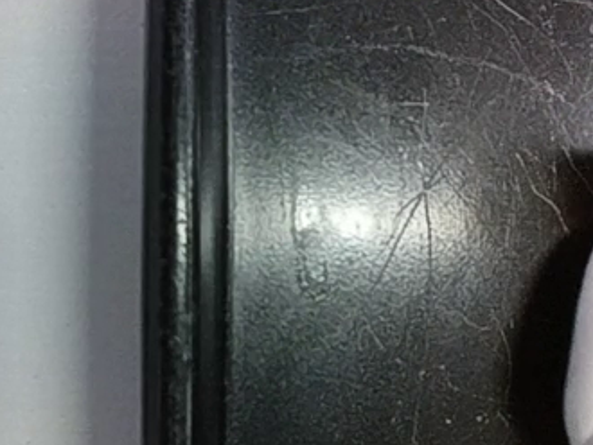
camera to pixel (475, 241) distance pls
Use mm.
approx. 116 millimetres
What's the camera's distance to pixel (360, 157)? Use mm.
approx. 111 millimetres
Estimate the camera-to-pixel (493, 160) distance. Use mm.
approx. 119 millimetres
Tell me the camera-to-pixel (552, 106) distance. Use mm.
approx. 125 millimetres
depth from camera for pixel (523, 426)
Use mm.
approx. 117 millimetres
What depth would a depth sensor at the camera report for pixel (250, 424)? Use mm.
approx. 101 millimetres
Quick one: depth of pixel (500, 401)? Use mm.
approx. 115 millimetres
